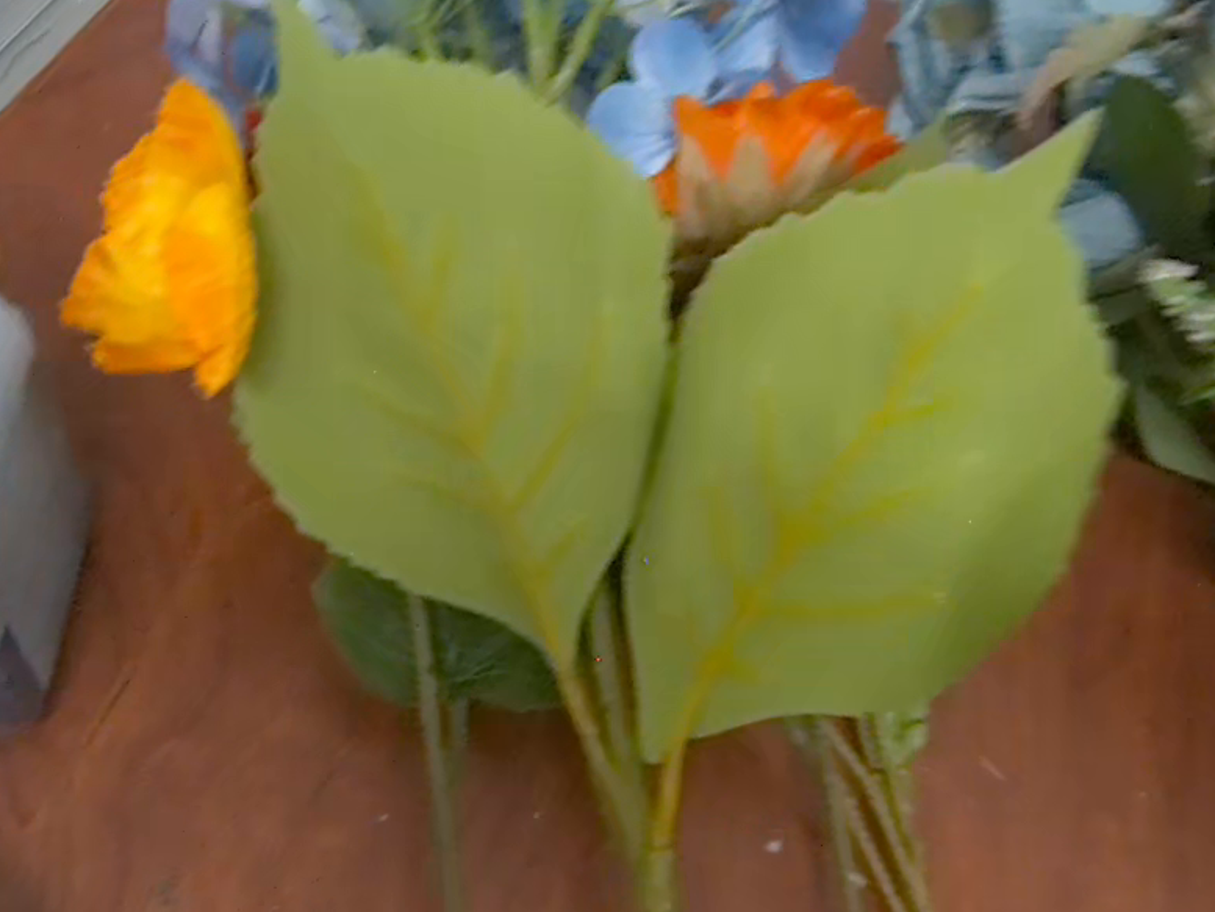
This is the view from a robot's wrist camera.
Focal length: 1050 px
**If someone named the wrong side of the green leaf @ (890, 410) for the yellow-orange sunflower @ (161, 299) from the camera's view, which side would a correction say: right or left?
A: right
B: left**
B

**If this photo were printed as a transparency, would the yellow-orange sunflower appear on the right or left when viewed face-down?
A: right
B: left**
A

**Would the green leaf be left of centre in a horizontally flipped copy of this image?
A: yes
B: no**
A

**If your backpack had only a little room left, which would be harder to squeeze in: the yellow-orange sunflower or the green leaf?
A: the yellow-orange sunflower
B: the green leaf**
B

